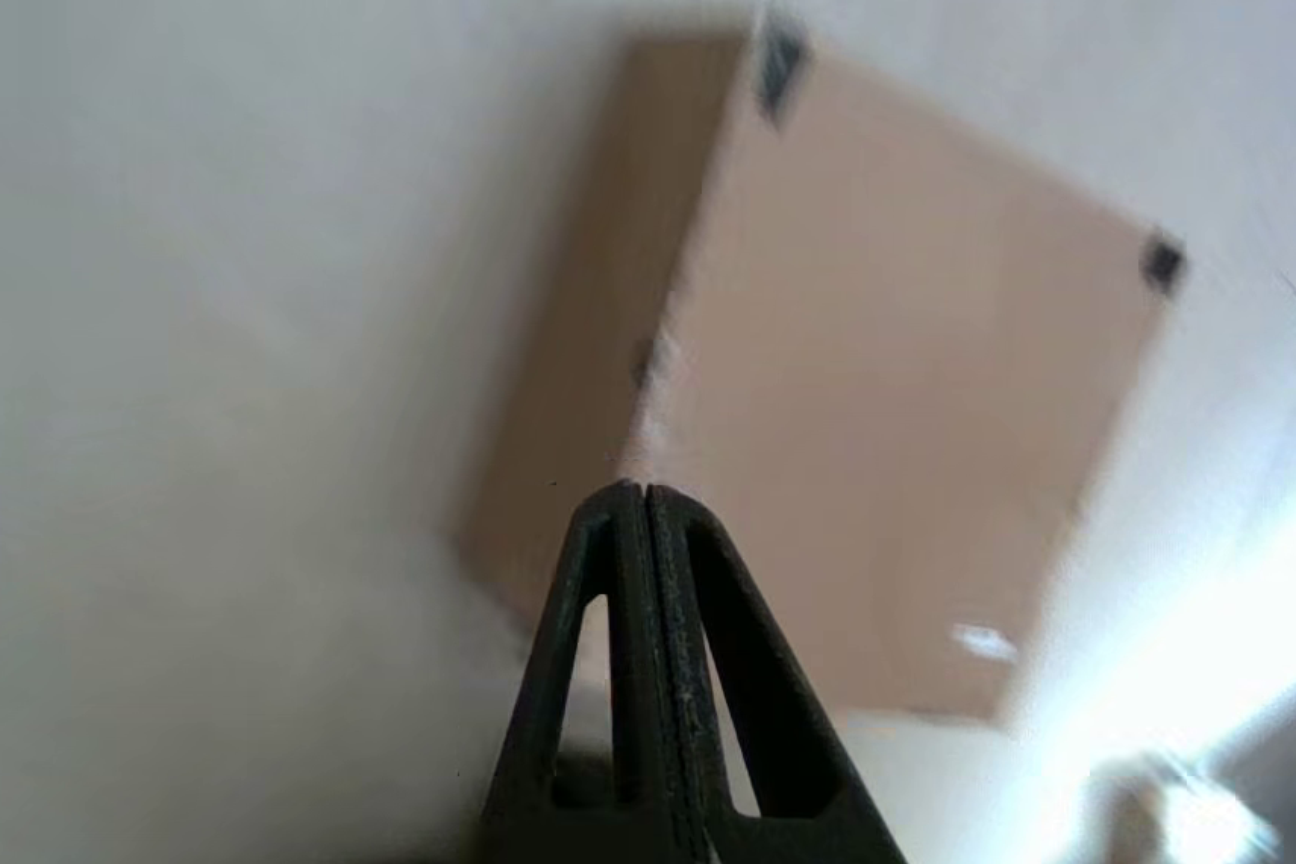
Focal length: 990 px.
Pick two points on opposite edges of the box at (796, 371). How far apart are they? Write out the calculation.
Physical span ≈ 33.9 cm
Edge pixels: (550, 285), (1092, 475)
Span in pixels = √((1092 − 550)² + (475 − 285)²) = 574 px
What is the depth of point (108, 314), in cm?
47.6
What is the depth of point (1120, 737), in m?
0.948
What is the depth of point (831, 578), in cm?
53.1
